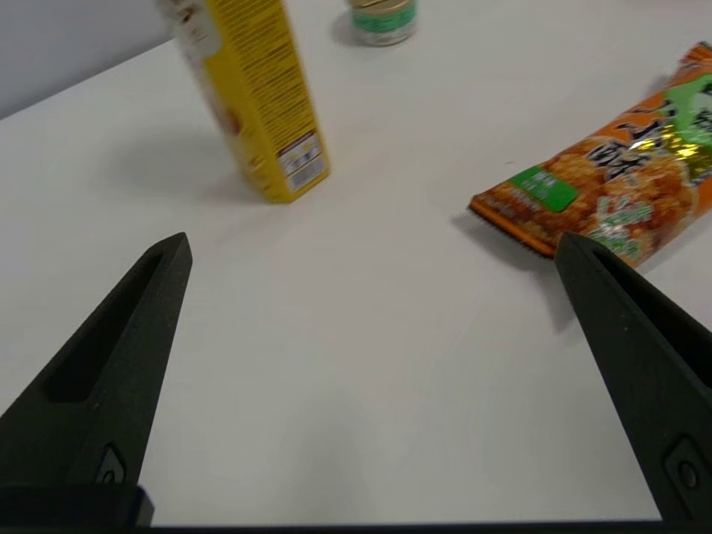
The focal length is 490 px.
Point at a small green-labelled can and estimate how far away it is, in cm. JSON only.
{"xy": [377, 17], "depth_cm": 42.5}
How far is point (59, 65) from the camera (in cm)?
48.7
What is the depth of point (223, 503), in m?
0.262
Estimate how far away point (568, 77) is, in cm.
38.8
